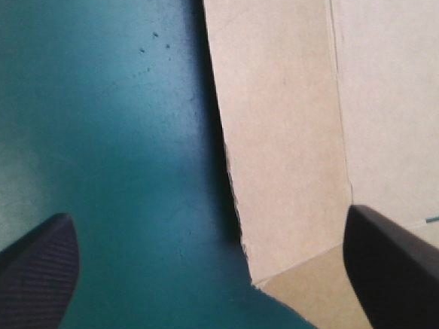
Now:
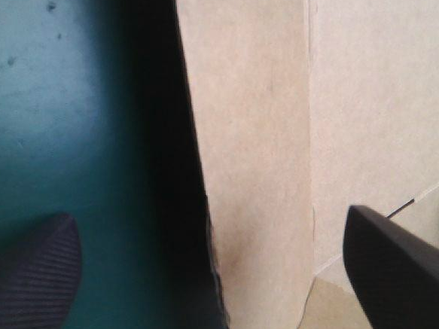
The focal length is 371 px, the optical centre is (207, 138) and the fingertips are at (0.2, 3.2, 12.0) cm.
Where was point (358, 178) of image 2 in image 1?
[405, 169]
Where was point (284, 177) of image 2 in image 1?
[300, 141]
